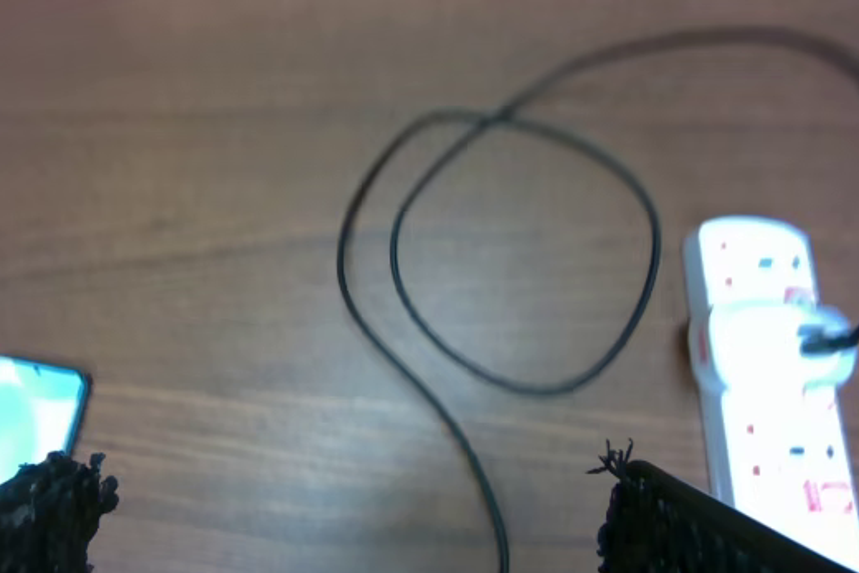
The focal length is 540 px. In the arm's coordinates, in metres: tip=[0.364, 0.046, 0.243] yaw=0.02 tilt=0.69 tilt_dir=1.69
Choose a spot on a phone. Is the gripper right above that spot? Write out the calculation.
Phone: pixel (33, 393)
Going straight down, the gripper lands at: (391, 450)
Gap right in the image ≈ -0.241 m
Gap up in the image ≈ 0.034 m
Image right, in the arm's axes = (cos(yaw), sin(yaw)) = (cos(0.02), sin(0.02)) = (1.000, 0.020)
Image up, in the arm's axes = (-sin(yaw), cos(yaw)) = (-0.020, 1.000)
Move = gap right · image right + gap up · image up = -0.241 · (1.000, 0.020) + 0.034 · (-0.020, 1.000) = (-0.242, 0.029) m
New position = tip + move = (0.364, 0.046) + (-0.242, 0.029) = (0.122, 0.075) m
Length of the move = √((-0.242)² + 0.029²) = 0.244 m
Lined up (within 0.02 m)? 0.244 ≥ 0.02, so no
